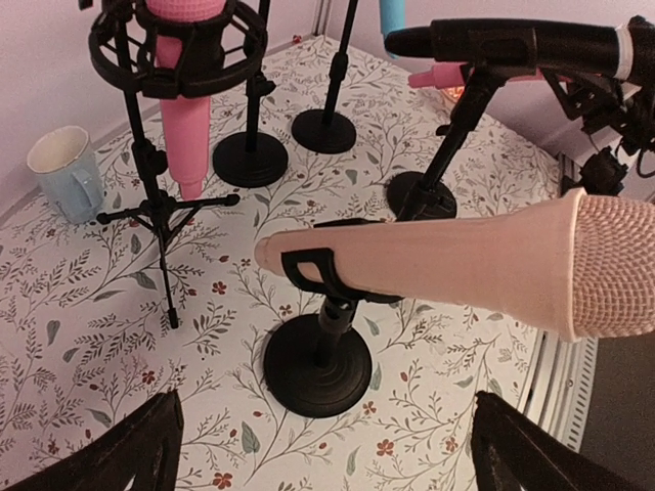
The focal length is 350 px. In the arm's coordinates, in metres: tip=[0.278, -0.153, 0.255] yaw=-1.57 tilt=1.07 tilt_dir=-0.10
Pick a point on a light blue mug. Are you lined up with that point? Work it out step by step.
Light blue mug: at (76, 188)
Spot straight below the gripper: (277, 444)
Gap right in the picture ~ -0.256 m
Gap up in the picture ~ 0.226 m
Picture right, in the arm's axes = (cos(yaw), sin(yaw)) = (cos(-1.57), sin(-1.57)) = (0.001, -1.000)
Picture up, in the arm's axes = (-sin(yaw), cos(yaw)) = (1.000, 0.001)
Move = gap right * picture right + gap up * picture up = -0.256 * (0.001, -1.000) + 0.226 * (1.000, 0.001) = (0.226, 0.256) m
Target = tip + move = (0.278, -0.153) + (0.226, 0.256) = (0.504, 0.103) m
Length of the move = sqrt(0.226**2 + 0.256**2) = 0.341 m
Lined up (within 0.02 m)? 0.341 >= 0.02, so no
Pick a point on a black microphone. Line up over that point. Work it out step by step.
Black microphone: at (601, 53)
Spot straight below the gripper: (277, 444)
Gap right in the picture ~ 0.160 m
Gap up in the picture ~ 0.170 m
Picture right, in the arm's axes = (cos(yaw), sin(yaw)) = (cos(-1.57), sin(-1.57)) = (0.001, -1.000)
Picture up, in the arm's axes = (-sin(yaw), cos(yaw)) = (1.000, 0.001)
Move = gap right * picture right + gap up * picture up = 0.160 * (0.001, -1.000) + 0.170 * (1.000, 0.001) = (0.170, -0.160) m
Target = tip + move = (0.278, -0.153) + (0.170, -0.160) = (0.448, -0.313) m
Length of the move = sqrt(0.170**2 + (-0.160)**2) = 0.233 m
Lined up already (within 0.02 m)? 0.233 >= 0.02, so no
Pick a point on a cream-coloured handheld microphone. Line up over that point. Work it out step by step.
Cream-coloured handheld microphone: at (565, 265)
Spot straight below the gripper: (277, 444)
Gap right in the picture ~ 0.057 m
Gap up in the picture ~ 0.028 m
Picture right, in the arm's axes = (cos(yaw), sin(yaw)) = (cos(-1.57), sin(-1.57)) = (0.001, -1.000)
Picture up, in the arm's axes = (-sin(yaw), cos(yaw)) = (1.000, 0.001)
Move = gap right * picture right + gap up * picture up = 0.057 * (0.001, -1.000) + 0.028 * (1.000, 0.001) = (0.028, -0.057) m
Target = tip + move = (0.278, -0.153) + (0.028, -0.057) = (0.306, -0.210) m
Length of the move = sqrt(0.028**2 + (-0.057)**2) = 0.064 m
Lined up already (within 0.02 m)? 0.064 >= 0.02, so no
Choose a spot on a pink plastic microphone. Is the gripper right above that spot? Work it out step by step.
Pink plastic microphone: at (185, 117)
Spot straight below the gripper: (277, 444)
Gap right in the picture ~ -0.083 m
Gap up in the picture ~ 0.164 m
Picture right, in the arm's axes = (cos(yaw), sin(yaw)) = (cos(-1.57), sin(-1.57)) = (0.001, -1.000)
Picture up, in the arm's axes = (-sin(yaw), cos(yaw)) = (1.000, 0.001)
Move = gap right * picture right + gap up * picture up = -0.083 * (0.001, -1.000) + 0.164 * (1.000, 0.001) = (0.164, 0.083) m
Target = tip + move = (0.278, -0.153) + (0.164, 0.083) = (0.442, -0.070) m
Length of the move = sqrt(0.164**2 + 0.083**2) = 0.184 m
Lined up (within 0.02 m)? 0.184 >= 0.02, so no
